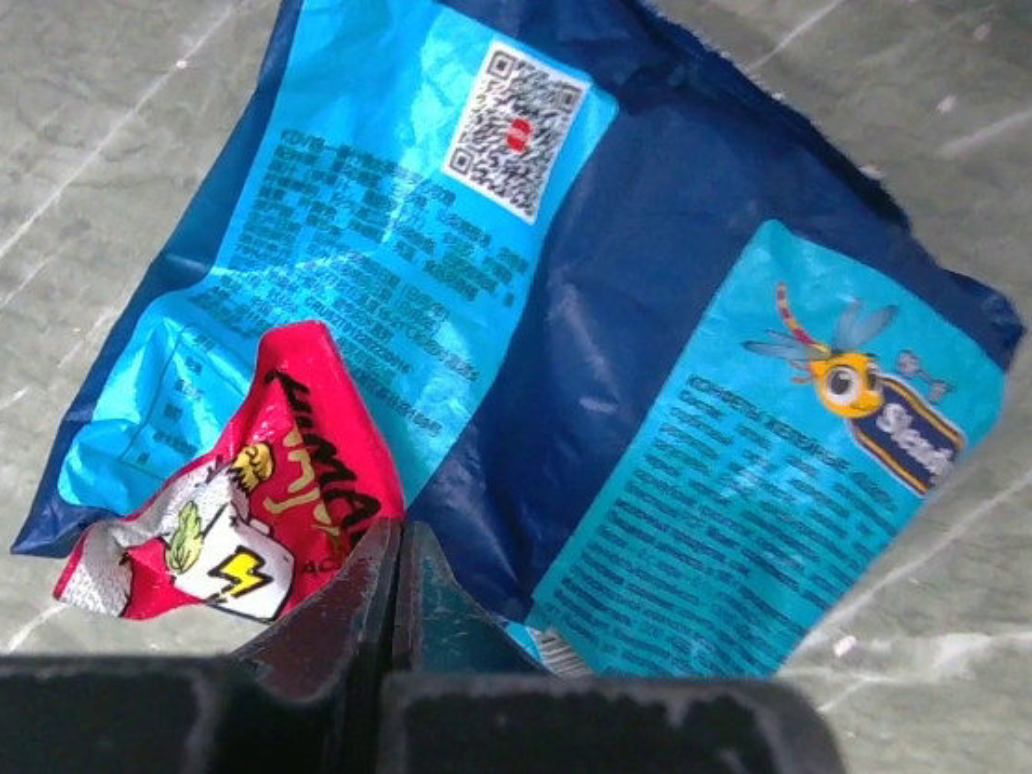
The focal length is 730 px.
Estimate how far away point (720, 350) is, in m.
0.14
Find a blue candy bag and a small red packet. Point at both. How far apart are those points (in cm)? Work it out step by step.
Blue candy bag: pixel (623, 335), depth ≈ 14.6 cm
Small red packet: pixel (242, 505), depth ≈ 15.9 cm
Gap across the image ≈ 8.7 cm
Depth gap = 15.9 − 14.6 = 1.3 cm
Distance = √(gap across the image² + depth gap²) = √(8.7² + 1.3²) = 8.8 cm
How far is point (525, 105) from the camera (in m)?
0.15
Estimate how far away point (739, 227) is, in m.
0.14
